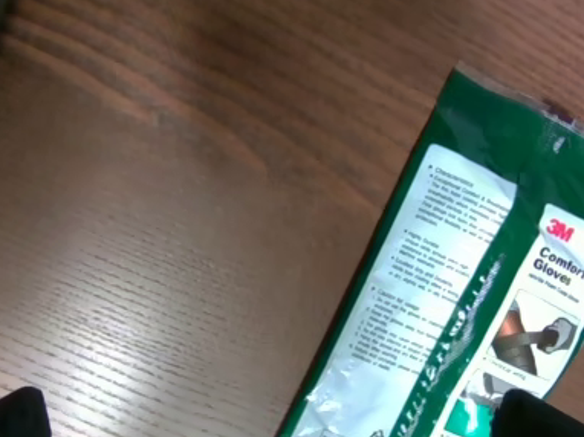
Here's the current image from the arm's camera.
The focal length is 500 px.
If the long green pack were pushed a little toward the left edge of the frame, would it get farther from the centre?
No
Assuming grippers parked at each side edge of the image and the closer one picks things up, will the left gripper pick up the long green pack?
No
